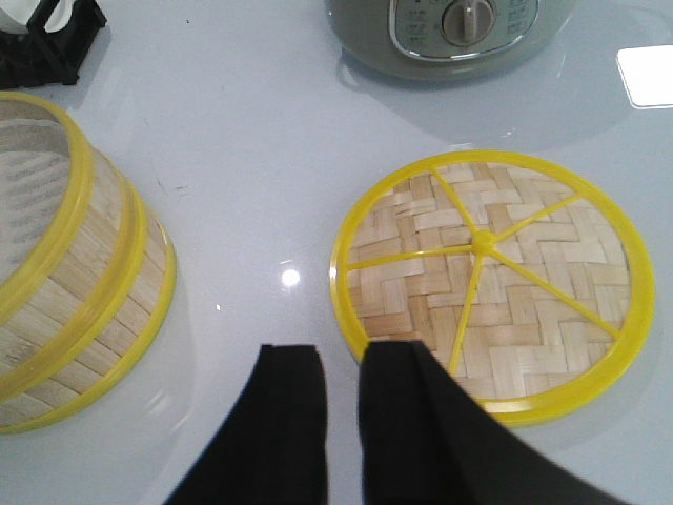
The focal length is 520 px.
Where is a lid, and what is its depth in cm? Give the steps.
Position in the image: (490, 281)
Edges: (349, 212), (642, 344)
Size in pixels = sqrt((642 - 349)^2 + (344 - 212)^2) = 321 px
Physical size ≈ 22.0 cm
Distance from the camera = focal length * physical size / size in pixels = 520 * 22.0 / 321 = 35.6 cm
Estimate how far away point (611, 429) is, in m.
0.320
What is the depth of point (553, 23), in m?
0.460
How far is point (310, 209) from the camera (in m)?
0.450
